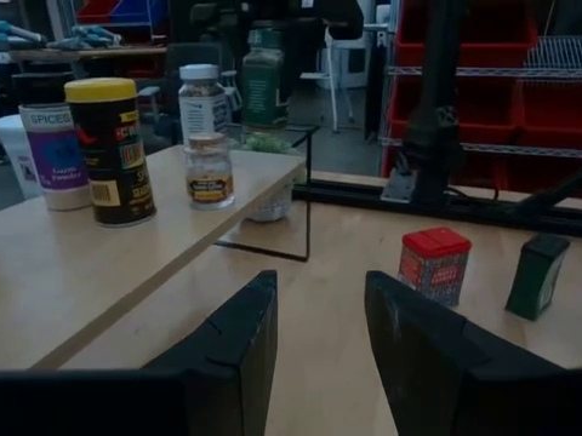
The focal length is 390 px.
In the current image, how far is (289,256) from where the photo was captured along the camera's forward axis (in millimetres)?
555

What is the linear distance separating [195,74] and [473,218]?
0.49 meters

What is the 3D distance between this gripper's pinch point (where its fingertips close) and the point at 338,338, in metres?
0.31

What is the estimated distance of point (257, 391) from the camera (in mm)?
74

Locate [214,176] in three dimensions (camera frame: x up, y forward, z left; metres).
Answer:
(0.035, 0.331, 0.065)

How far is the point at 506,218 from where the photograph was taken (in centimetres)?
63.4

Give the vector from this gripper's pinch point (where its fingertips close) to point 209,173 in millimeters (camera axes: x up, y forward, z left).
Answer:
(57, 220, 78)

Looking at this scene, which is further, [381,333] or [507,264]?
[507,264]

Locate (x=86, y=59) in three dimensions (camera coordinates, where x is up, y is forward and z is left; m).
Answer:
(1.443, 3.543, 1.865)

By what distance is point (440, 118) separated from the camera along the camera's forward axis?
0.60 m

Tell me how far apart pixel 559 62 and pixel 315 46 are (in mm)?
1890

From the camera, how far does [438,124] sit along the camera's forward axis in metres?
0.60

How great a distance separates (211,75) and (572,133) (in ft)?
5.75

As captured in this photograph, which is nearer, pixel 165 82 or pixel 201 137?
pixel 201 137

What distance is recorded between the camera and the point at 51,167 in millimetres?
320

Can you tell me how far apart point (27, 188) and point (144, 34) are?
2288 millimetres

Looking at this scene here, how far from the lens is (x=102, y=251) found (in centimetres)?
27.1

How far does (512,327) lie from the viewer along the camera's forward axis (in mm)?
416

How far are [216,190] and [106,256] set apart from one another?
105 millimetres

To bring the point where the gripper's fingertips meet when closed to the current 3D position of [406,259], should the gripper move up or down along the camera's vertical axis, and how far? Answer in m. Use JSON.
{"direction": "down", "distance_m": 0.026}

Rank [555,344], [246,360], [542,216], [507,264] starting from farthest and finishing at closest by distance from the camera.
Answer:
[542,216] → [507,264] → [555,344] → [246,360]

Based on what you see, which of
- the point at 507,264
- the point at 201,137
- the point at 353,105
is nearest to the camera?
the point at 201,137

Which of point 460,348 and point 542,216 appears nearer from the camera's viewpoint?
point 460,348

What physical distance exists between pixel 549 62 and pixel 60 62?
11.764 ft

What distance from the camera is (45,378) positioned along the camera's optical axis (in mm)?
35

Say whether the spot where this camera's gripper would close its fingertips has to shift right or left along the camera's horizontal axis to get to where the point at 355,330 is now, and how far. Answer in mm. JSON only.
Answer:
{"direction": "right", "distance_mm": 59}

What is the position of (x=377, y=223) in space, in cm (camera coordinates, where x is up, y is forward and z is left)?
(-0.9, 65.3, -14.4)
